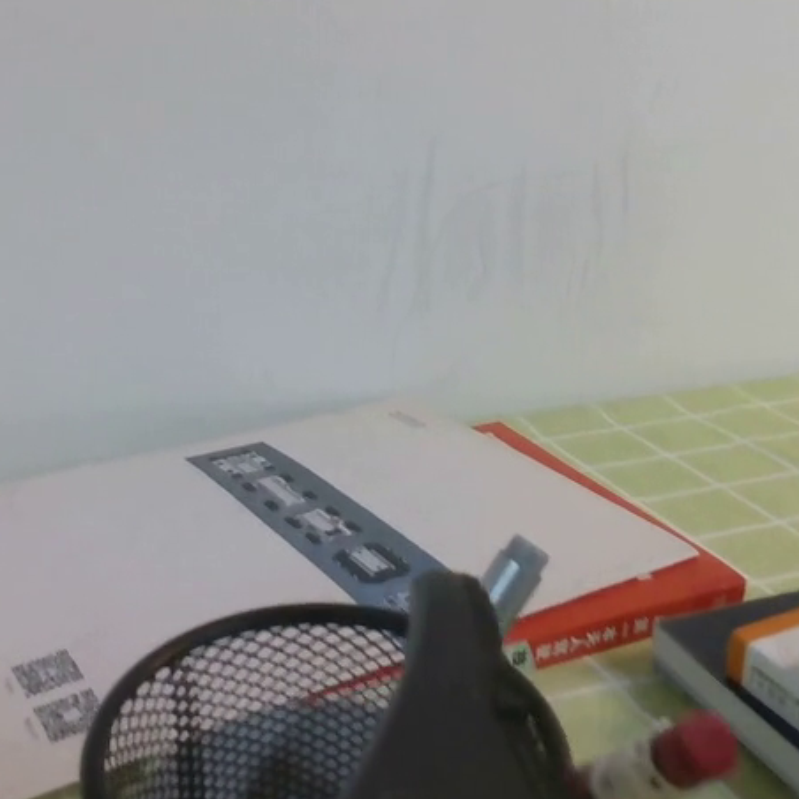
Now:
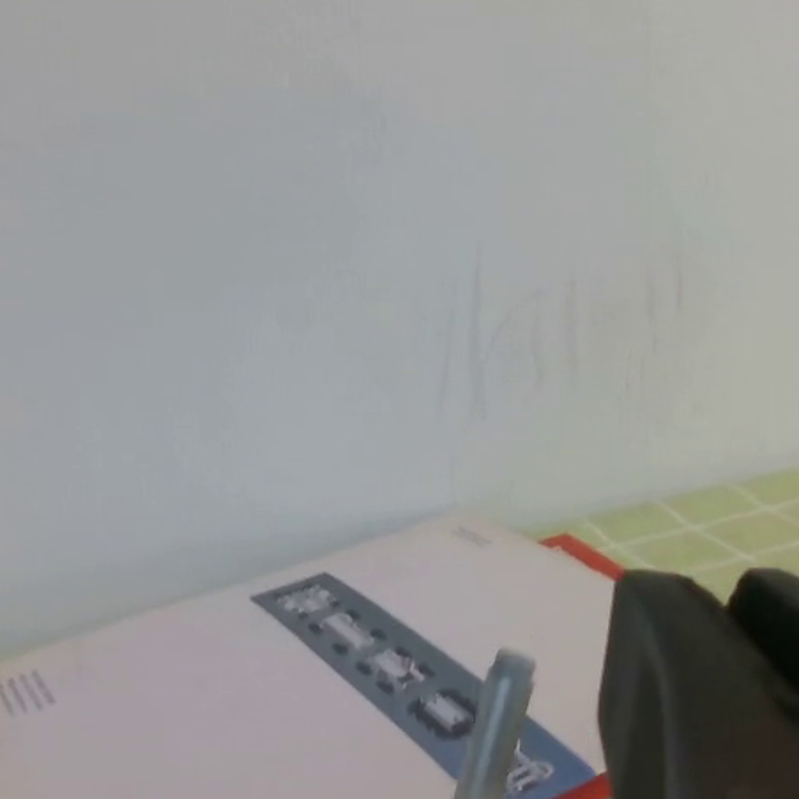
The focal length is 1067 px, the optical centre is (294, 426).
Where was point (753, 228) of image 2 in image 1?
[707, 140]
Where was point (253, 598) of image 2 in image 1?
[189, 459]
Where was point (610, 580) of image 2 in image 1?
[538, 463]
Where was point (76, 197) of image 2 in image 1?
[38, 32]
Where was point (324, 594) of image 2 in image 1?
[259, 460]
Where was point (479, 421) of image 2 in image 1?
[426, 309]
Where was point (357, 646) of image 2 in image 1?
[289, 504]
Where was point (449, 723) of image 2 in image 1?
[372, 570]
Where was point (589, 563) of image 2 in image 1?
[519, 448]
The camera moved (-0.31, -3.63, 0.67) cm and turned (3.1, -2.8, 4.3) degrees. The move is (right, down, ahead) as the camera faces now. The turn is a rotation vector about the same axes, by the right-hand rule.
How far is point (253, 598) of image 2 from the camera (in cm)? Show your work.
Match in image 1: (189, 459)
Lens distortion: small
Corrected for the turn = (189, 459) rotated by (-3.1, 2.8, -4.3) degrees = (246, 523)
Parallax in y = 523 − 598 = -75 px
Pixels from centre = 523 − 426 = 97 px
Depth = (focal length × move down − pixels from centre × move ahead) ÷ parallax = (1067 × (-3.63) − 97 × 0.67) ÷ (-75) = (-3873.21 − 64.99) ÷ (-75) = -3938.2 ÷ (-75) = 52.5 cm
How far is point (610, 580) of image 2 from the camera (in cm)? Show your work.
Match in image 1: (538, 463)
Lens distortion: small
Corrected for the turn = (538, 463) rotated by (-3.1, 2.8, -4.3) degrees = (599, 501)
Parallax in y = 501 − 580 = -79 px
Pixels from centre = 501 − 426 = 75 px
Depth = (focal length × move down − pixels from centre × move ahead) ÷ parallax = (1067 × (-3.63) − 75 × 0.67) ÷ (-79) = (-3873.21 − 50.25) ÷ (-79) = -3923.46 ÷ (-79) = 49.7 cm
